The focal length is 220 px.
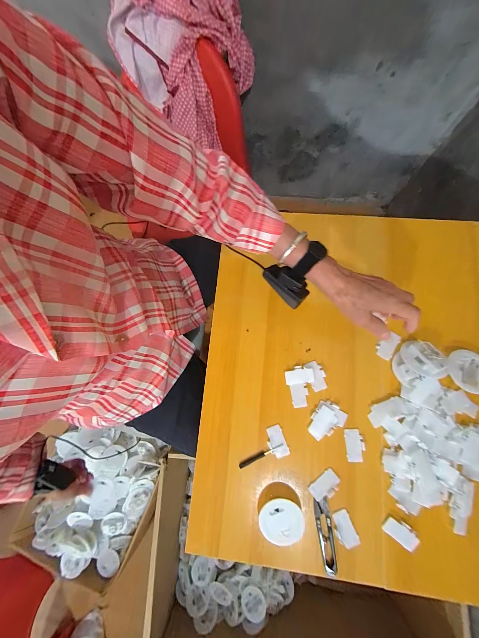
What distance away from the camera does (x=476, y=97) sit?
0.557 meters

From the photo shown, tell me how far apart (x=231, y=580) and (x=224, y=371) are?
2.187 ft

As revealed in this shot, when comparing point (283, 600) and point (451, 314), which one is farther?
point (283, 600)

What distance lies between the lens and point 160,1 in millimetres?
431

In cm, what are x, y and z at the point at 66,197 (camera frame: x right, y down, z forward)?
(-12.7, -8.9, 16.4)

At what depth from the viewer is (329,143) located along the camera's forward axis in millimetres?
736

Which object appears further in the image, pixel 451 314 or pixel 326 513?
pixel 451 314

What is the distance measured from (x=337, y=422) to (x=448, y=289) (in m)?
0.403

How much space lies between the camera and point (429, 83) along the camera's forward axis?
21.77 inches

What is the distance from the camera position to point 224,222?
27.5 centimetres

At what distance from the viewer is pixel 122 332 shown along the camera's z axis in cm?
25.5

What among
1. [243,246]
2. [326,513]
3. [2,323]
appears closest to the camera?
[2,323]

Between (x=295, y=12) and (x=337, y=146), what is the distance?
345 mm

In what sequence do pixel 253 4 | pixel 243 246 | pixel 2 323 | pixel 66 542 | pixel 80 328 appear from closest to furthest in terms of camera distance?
pixel 2 323 → pixel 80 328 → pixel 243 246 → pixel 253 4 → pixel 66 542

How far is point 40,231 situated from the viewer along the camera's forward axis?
6.29 inches

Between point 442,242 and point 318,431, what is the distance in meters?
0.446

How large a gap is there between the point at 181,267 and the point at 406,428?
0.475m

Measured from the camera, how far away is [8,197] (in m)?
0.139

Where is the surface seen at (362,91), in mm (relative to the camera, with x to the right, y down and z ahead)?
(326, -601, 590)

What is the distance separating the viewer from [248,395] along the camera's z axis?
0.389 metres

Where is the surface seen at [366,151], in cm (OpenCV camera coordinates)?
(42.6, -56.3, 74.7)

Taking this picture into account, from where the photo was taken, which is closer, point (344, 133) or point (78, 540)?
point (78, 540)

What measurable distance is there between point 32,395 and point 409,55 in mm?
943
